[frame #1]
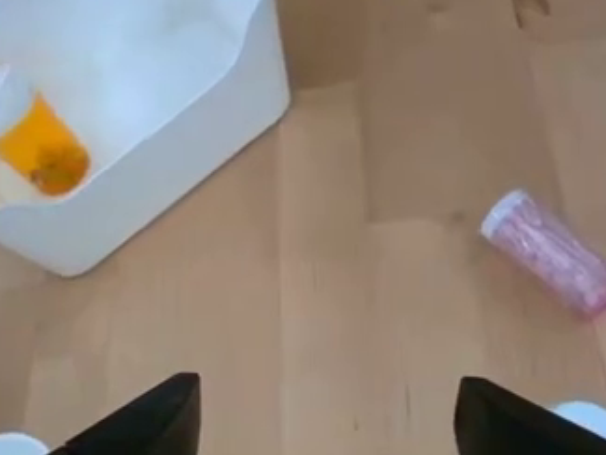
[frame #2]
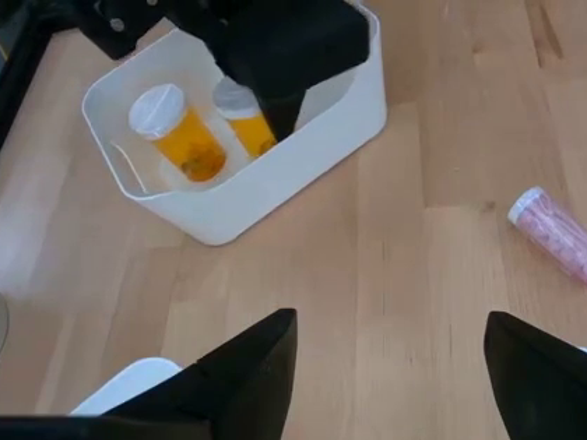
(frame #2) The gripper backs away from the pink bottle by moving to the left.
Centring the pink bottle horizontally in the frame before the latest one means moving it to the left.
